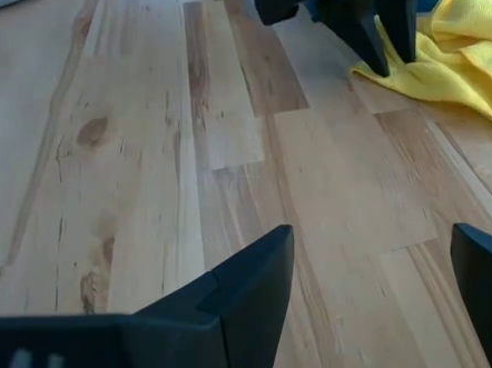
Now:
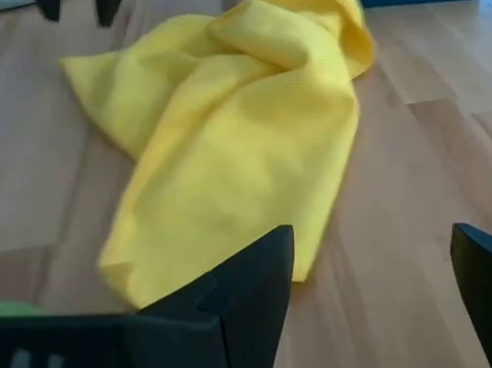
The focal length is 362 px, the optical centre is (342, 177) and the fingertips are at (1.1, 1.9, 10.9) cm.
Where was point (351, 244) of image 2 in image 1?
[315, 251]
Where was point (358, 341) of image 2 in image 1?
[325, 352]
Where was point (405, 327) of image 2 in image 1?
[371, 336]
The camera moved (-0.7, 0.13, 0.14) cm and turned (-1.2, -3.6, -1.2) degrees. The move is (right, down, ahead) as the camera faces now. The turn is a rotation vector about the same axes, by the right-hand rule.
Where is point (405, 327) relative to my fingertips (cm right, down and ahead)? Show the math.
In image 1: (371, 336)
Lens distortion: small
Without the rotation = (371, 336) rotated by (1.2, 3.6, 1.2) degrees = (390, 329)
Parallax in x = 390 − 405 = -15 px
Pixels from centre = 390 − 342 = 48 px
Depth = (focal length × move right − pixels from centre × move ahead) / parallax = (362 × (-0.7) − 48 × 0.14) / (-15) = (-253.4 − 6.72) / (-15) = -260.12 / (-15) = 17.3 cm
Right of the camera = (x − centre x) × depth / focal length = (405 − 342) × 17.3 / 362 = 3.0 cm
Down from the camera = (y − centre y) × depth / focal length = (327 − 177) × 17.3 / 362 = 7.2 cm
From the fingertips = (right, down, depth) − fingertips = (3.0, 7.2, 17.3) − (1.1, 1.9, 10.9) = (1.9, 5.3, 6.4) cm
Would closing now pinch that exact spot? no
